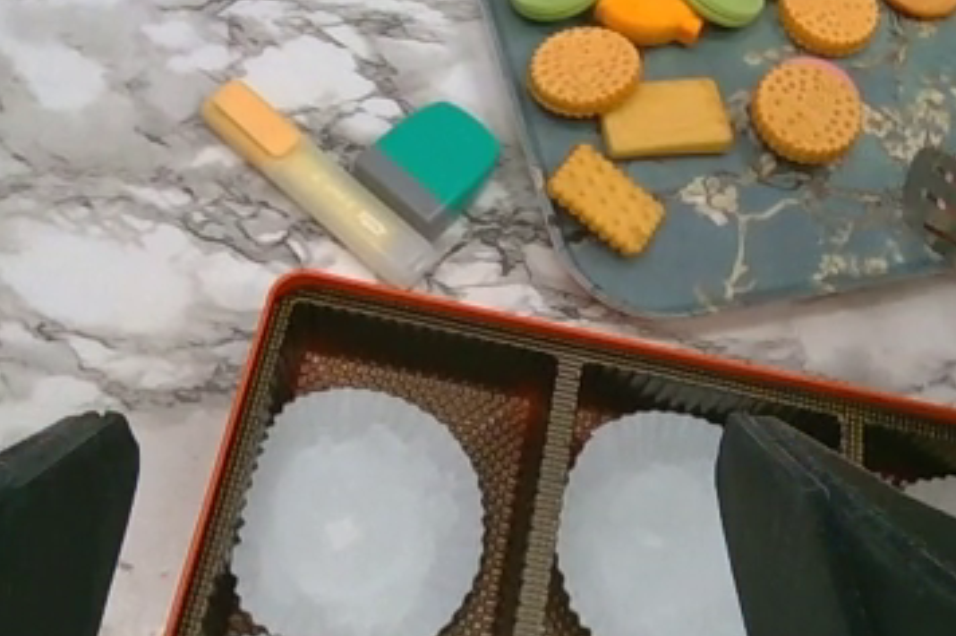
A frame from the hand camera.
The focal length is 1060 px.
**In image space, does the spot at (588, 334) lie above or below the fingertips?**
above

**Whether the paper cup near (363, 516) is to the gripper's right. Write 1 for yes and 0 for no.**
0

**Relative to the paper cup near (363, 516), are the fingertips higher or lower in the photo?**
higher

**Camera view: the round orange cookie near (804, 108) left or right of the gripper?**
right

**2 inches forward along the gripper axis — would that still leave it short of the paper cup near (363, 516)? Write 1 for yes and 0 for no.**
1

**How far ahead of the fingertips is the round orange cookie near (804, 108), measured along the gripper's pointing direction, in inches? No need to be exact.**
11 inches

